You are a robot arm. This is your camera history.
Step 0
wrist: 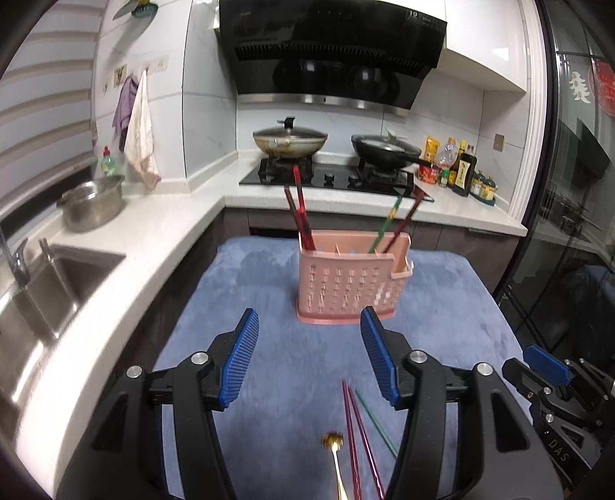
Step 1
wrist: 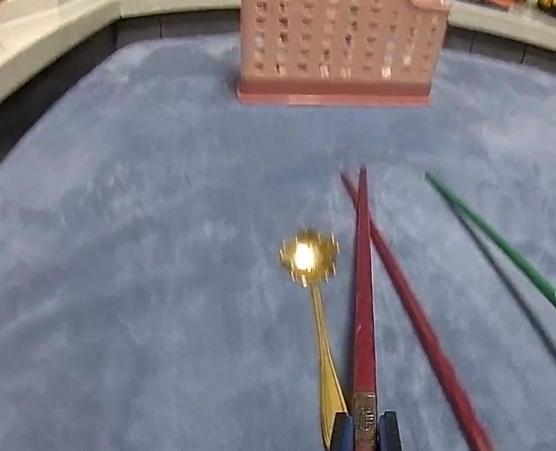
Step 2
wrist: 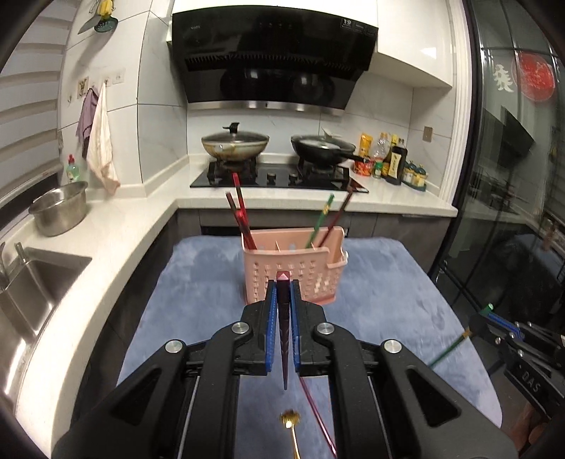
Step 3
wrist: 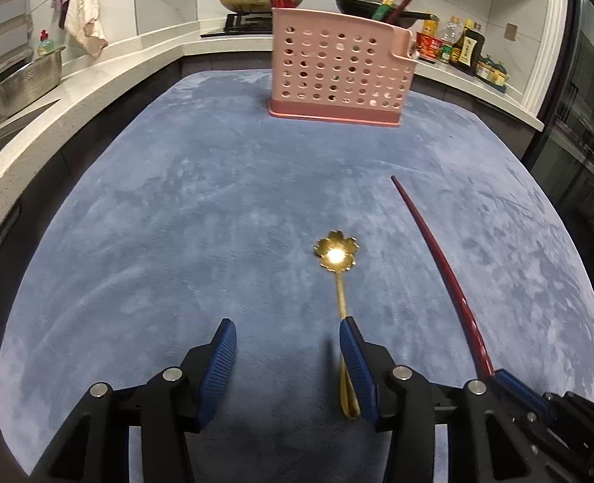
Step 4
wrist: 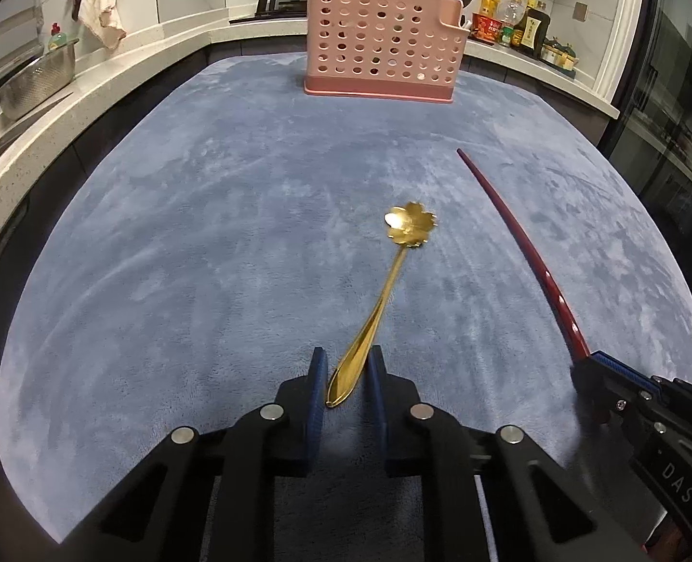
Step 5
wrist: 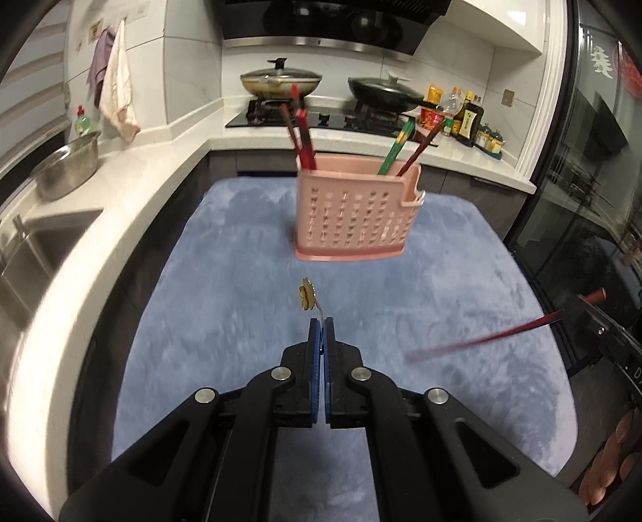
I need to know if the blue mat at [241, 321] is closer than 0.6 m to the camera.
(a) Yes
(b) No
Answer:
(a) Yes
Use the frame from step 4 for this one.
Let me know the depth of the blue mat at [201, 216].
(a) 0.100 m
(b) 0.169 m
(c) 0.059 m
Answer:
(b) 0.169 m
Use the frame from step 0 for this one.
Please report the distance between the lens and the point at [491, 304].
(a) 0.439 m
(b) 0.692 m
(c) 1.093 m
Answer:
(a) 0.439 m
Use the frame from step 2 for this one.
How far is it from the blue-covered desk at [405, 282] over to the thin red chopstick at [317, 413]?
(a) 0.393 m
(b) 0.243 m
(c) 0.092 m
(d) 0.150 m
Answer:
(a) 0.393 m
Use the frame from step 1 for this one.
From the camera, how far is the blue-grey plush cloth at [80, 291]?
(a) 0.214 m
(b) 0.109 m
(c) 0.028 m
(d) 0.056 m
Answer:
(a) 0.214 m
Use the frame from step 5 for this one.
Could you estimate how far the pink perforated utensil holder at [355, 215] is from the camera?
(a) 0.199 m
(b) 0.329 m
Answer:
(b) 0.329 m
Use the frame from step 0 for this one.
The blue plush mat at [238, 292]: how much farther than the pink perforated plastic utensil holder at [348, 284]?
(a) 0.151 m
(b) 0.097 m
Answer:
(b) 0.097 m
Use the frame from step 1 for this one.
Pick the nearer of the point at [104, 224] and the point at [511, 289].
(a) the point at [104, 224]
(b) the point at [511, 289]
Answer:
(b) the point at [511, 289]
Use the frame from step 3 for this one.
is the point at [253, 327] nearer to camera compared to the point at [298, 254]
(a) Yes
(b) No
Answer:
(a) Yes
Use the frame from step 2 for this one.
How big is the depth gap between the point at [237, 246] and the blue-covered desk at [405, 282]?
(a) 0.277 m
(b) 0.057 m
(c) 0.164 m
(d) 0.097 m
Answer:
(d) 0.097 m
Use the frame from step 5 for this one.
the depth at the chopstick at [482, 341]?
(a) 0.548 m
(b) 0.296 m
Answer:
(b) 0.296 m
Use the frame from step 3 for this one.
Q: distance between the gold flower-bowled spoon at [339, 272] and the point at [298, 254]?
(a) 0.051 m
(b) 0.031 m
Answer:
(b) 0.031 m
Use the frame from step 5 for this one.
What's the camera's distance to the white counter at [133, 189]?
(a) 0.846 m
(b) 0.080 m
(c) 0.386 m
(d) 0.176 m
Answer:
(c) 0.386 m
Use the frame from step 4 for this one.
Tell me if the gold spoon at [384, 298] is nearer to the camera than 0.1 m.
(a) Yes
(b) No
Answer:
(b) No
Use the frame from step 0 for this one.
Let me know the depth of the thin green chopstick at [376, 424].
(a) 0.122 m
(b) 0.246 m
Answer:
(b) 0.246 m
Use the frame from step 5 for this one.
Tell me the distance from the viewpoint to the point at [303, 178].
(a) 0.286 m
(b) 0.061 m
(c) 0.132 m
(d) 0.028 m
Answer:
(a) 0.286 m
